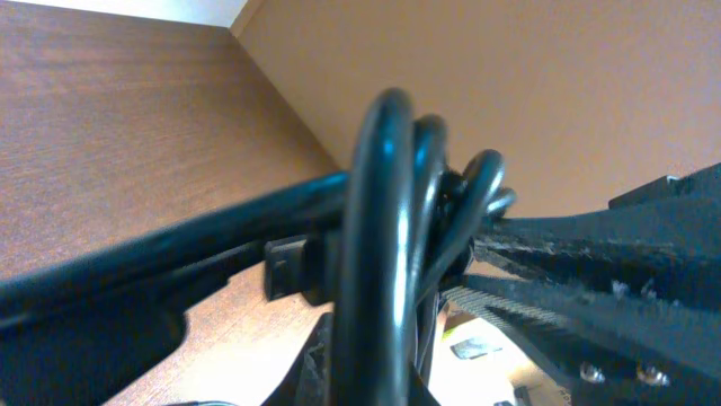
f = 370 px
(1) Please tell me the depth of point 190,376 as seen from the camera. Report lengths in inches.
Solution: 14.7 inches
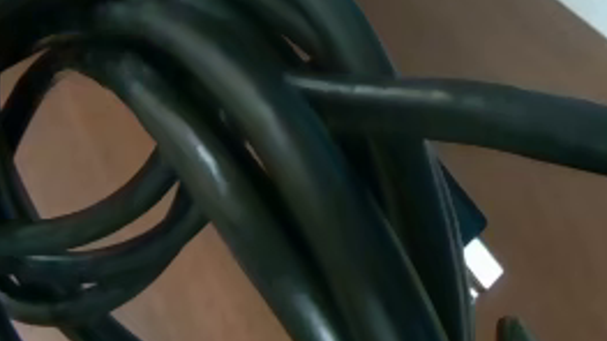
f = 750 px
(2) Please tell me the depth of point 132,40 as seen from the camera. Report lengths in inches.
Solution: 3.8 inches
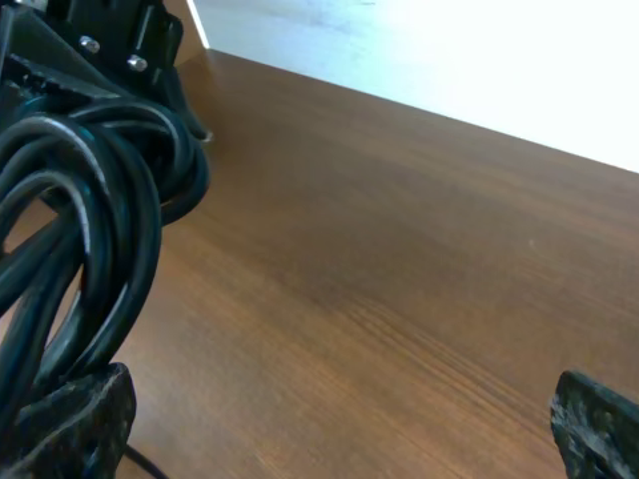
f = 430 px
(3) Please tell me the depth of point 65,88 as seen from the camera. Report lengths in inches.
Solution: 6.5 inches
